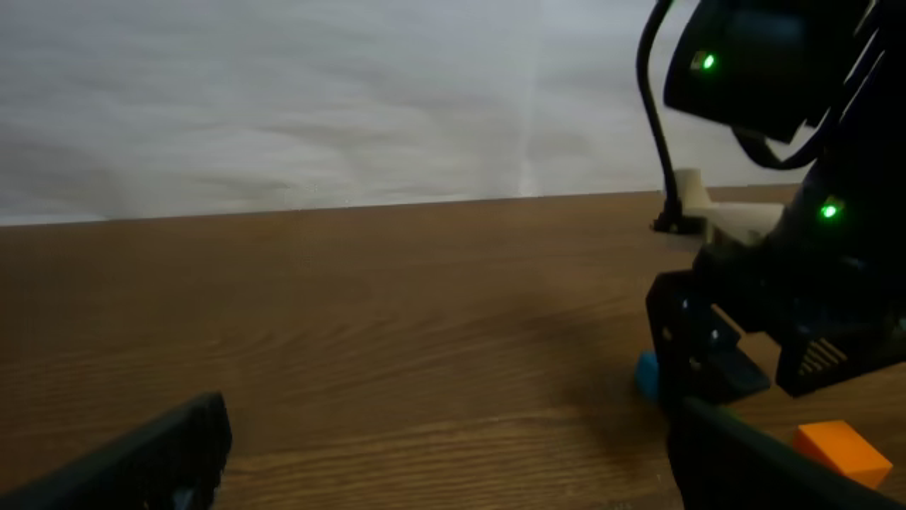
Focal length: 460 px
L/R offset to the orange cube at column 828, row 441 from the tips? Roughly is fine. From here, 18 centimetres to the right.
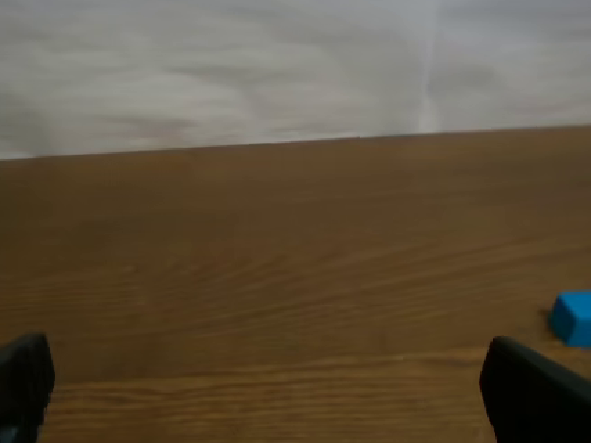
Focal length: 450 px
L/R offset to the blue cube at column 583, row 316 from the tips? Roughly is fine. From here, 21 centimetres to the right.
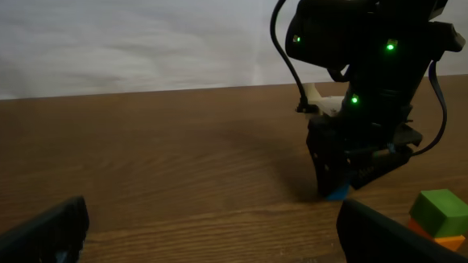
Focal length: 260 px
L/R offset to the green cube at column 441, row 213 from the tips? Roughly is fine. From here, 18 centimetres to the right.
